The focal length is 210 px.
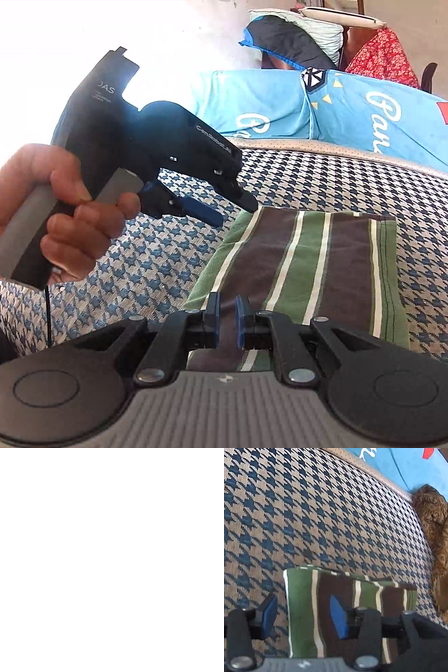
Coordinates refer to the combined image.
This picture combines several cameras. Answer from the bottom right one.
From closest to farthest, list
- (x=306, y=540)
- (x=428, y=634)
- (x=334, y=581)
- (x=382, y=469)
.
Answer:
1. (x=428, y=634)
2. (x=334, y=581)
3. (x=306, y=540)
4. (x=382, y=469)

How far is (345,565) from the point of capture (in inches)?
11.10

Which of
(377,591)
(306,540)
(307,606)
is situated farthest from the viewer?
(306,540)

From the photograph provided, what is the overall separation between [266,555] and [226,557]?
42 millimetres

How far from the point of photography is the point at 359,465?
1.420ft

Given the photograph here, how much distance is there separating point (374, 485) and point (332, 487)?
0.16 metres

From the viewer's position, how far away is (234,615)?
0.287 ft

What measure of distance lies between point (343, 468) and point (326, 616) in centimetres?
30.8

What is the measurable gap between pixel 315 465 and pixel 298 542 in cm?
16.3

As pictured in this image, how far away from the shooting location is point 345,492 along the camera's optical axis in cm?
35.1

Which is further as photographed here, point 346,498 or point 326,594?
point 346,498

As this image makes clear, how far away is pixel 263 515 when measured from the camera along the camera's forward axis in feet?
0.73

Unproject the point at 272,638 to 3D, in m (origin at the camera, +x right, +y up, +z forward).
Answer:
(-0.055, -0.071, 0.174)

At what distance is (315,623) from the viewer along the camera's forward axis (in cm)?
16.9

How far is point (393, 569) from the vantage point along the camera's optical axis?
36.0cm

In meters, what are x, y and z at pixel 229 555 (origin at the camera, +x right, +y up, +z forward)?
(-0.097, 0.003, 0.178)

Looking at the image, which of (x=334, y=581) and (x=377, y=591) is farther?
(x=377, y=591)

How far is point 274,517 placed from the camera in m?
0.23

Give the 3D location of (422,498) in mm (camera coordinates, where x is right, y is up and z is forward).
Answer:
(256, 174, 564)

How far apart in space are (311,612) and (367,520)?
0.23 m

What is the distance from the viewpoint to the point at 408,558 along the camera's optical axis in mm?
415

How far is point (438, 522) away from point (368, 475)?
0.24 metres

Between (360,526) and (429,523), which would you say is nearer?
(360,526)
